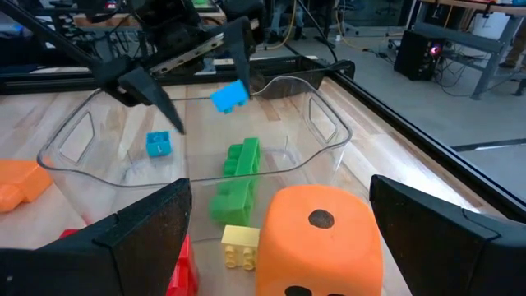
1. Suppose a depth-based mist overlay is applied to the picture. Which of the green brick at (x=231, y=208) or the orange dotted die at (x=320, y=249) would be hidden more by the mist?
the green brick
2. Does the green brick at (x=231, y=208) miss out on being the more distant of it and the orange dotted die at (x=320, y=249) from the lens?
no
